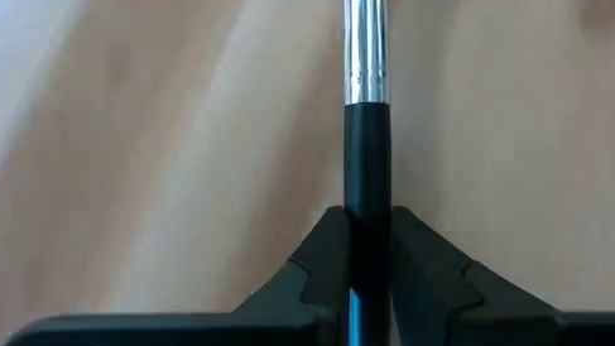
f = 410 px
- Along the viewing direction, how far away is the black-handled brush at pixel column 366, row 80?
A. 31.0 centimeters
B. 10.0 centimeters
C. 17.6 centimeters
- B
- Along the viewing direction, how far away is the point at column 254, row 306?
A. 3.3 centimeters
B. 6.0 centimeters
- B
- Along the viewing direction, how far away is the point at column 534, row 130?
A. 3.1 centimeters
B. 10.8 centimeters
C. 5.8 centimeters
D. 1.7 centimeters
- B
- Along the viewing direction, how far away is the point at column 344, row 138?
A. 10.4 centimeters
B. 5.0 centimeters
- A
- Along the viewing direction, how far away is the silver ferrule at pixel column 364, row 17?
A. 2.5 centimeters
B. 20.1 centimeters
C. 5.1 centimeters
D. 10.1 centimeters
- D
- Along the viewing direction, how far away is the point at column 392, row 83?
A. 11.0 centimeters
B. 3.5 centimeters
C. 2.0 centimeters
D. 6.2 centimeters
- A
